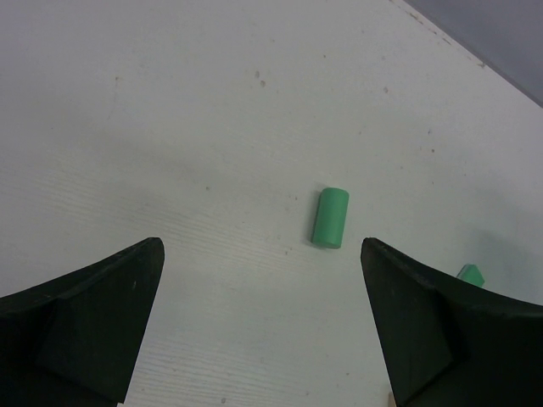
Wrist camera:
In the gripper's forward direction, the gap from the tips to the small green block at pixel column 470, row 275 measures 13.7 cm.
With respect to the gripper tips, the lateral displacement of the green cylinder at pixel column 327, row 232 is 5.9 cm to the right.
In the gripper's forward direction, the gap from the tips to the green cylinder at pixel column 327, row 232 measures 12.0 cm.
The left/right gap between the gripper fingers and the small green block at pixel column 470, row 275 measures 26.3 cm to the right.
